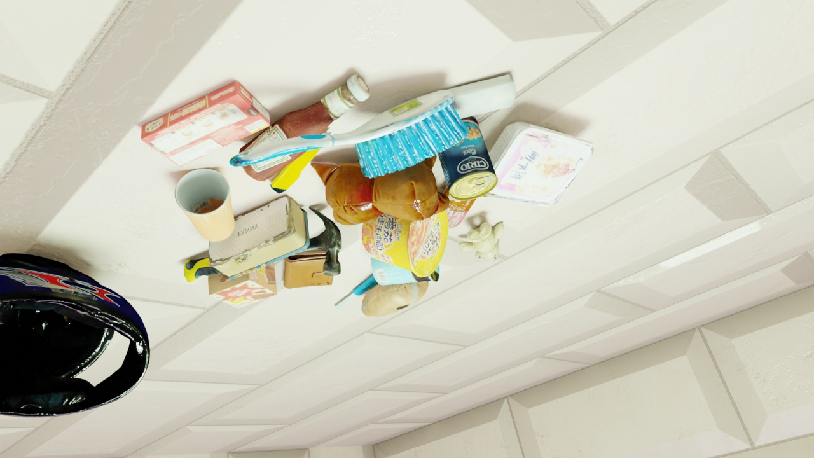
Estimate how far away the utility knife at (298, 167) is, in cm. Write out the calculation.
Opposite edges: (275, 191), (317, 148)
Actual size across the line of sight ≈ 9.3 cm
Size in the image = √((317 - 275)² + (191 - 148)²) = 60 px
Focal length ≈ 580 px
Depth = focal length · actual size / size in the image = 580 · 9.3 / 60 = 89.9 cm
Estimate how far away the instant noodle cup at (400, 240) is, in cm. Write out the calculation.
Opposite edges: (362, 242), (447, 242)
Actual size across the line of sight ≈ 14.9 cm
Size in the image = 447 - 362 = 85 px
Depth = focal length · actual size / size in the image = 580 · 14.9 / 85 = 101.7 cm
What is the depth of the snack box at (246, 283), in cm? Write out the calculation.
Opposite edges: (208, 293), (276, 281)
Actual size across the line of sight ≈ 13.2 cm
Size in the image = √((276 - 208)² + (293 - 281)²) = 69 px
Depth = focal length · actual size / size in the image = 580 · 13.2 / 69 = 111.0 cm
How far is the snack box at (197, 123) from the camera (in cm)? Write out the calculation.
Opposite edges: (154, 149), (257, 100)
Actual size across the line of sight ≈ 15.2 cm
Size in the image = √((257 - 154)² + (149 - 100)²) = 114 px
Depth = focal length · actual size / size in the image = 580 · 15.2 / 114 = 77.3 cm
